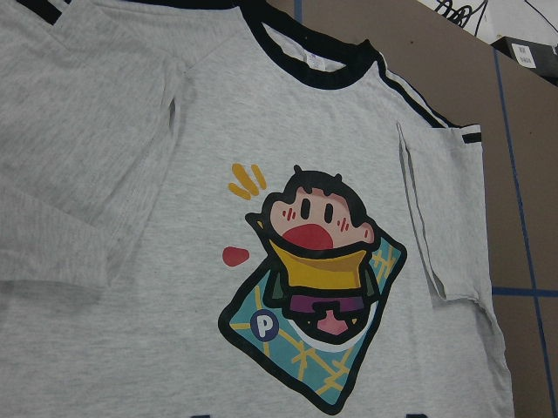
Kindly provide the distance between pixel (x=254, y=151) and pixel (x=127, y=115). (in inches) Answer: 4.2 inches
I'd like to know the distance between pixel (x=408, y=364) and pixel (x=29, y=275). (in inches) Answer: 13.2 inches
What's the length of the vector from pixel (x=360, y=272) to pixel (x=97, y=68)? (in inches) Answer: 11.2 inches
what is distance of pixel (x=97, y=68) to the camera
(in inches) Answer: 11.8 inches
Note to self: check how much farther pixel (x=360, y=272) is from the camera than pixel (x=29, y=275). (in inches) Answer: 6.3 inches
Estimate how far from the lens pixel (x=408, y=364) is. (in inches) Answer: 15.6 inches
